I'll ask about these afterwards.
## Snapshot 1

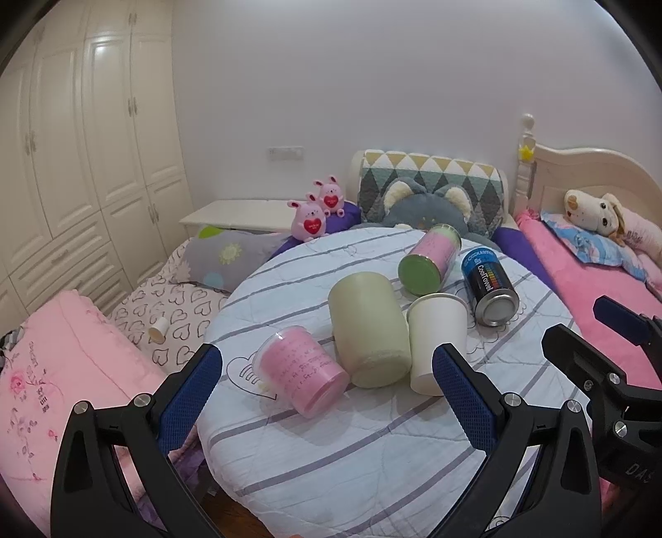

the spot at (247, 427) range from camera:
19.8 cm.
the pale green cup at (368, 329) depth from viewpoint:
22.3 cm.
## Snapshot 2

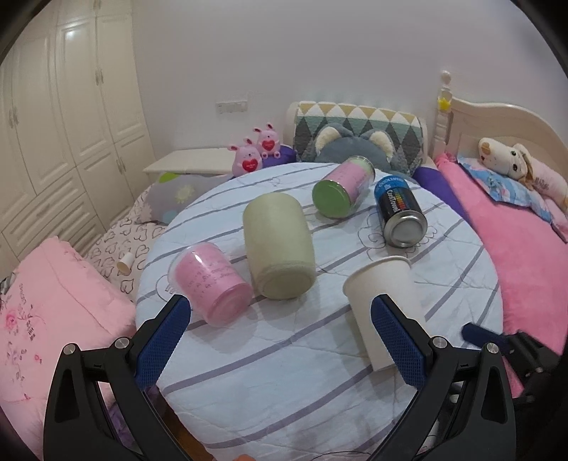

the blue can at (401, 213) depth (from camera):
24.4 cm.
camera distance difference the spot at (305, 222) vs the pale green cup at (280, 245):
4.3 cm.
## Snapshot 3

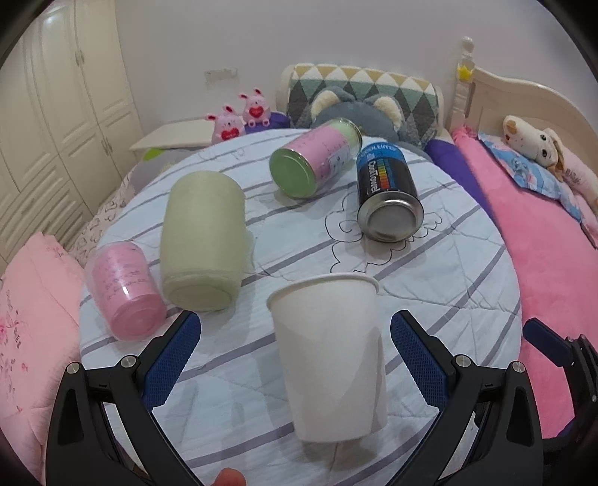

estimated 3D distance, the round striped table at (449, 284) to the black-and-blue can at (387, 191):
10.6 cm.
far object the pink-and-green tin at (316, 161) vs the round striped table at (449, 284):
The pink-and-green tin.
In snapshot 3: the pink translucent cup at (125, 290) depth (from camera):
13.5 cm.
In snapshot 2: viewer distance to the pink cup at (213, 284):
18.3 cm.
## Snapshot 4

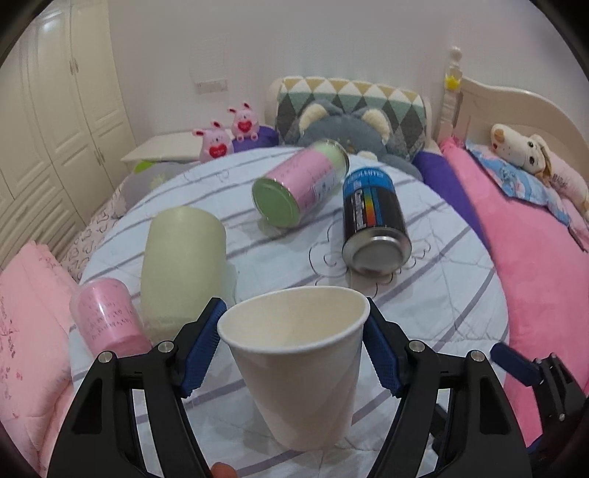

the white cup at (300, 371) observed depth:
7.2 cm.
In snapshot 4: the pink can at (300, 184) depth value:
22.9 cm.
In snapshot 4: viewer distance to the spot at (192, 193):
32.5 cm.
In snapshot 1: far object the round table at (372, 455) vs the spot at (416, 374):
The spot at (416, 374).
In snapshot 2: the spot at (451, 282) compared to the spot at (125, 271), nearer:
The spot at (451, 282).
